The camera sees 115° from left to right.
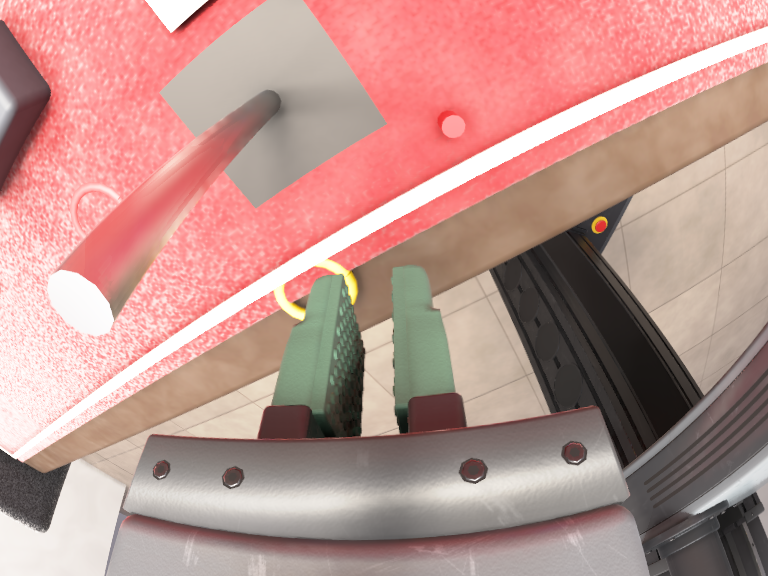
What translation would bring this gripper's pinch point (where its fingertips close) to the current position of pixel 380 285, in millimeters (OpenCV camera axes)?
(0, -11, 166)

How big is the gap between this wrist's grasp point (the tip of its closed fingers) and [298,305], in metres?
0.186

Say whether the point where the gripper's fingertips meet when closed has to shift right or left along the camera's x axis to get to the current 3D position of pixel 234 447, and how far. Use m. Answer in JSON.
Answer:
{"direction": "left", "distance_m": 0.027}

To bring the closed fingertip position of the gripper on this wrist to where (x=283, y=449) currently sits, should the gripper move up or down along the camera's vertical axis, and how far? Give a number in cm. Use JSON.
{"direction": "down", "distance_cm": 2.1}

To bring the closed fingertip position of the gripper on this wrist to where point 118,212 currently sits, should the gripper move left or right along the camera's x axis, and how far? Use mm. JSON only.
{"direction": "left", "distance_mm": 55}

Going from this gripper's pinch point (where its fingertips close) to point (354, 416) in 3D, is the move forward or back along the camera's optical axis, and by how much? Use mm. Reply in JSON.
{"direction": "back", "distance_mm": 25}

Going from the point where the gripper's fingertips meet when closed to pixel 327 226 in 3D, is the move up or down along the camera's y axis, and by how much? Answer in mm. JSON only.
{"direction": "up", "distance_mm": 50}

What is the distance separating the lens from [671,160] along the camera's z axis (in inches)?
9.29

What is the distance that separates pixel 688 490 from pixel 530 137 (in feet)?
0.962

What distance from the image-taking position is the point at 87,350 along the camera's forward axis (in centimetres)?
31.5

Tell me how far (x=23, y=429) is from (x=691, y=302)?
7.678 ft

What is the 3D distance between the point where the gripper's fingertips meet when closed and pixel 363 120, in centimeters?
13.4

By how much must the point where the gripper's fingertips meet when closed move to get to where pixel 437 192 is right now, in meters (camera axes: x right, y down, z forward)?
(0.036, -0.069, 0.103)

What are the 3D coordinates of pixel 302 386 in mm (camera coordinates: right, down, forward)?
(-19, 23, 85)

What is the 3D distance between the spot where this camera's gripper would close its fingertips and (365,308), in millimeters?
180

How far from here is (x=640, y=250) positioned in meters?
1.204

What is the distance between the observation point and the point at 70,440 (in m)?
0.459

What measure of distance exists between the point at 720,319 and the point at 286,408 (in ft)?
7.758

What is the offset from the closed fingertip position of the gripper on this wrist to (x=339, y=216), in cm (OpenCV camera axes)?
(-2.7, -5.6, 11.8)

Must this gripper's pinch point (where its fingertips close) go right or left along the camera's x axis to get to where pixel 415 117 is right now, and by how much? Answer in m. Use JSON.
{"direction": "right", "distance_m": 0.021}
